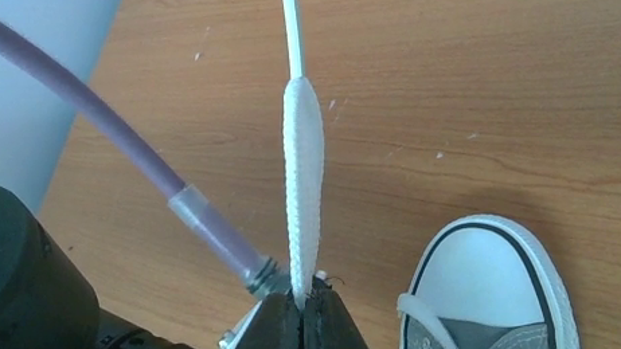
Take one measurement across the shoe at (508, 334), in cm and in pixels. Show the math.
Real span ≈ 8.9 cm
Edge pixels: (401, 334), (577, 334)
Apparent span = 577 - 401 = 176 px
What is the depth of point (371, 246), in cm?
35.7
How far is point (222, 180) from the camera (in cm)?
47.3
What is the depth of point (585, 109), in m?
0.302
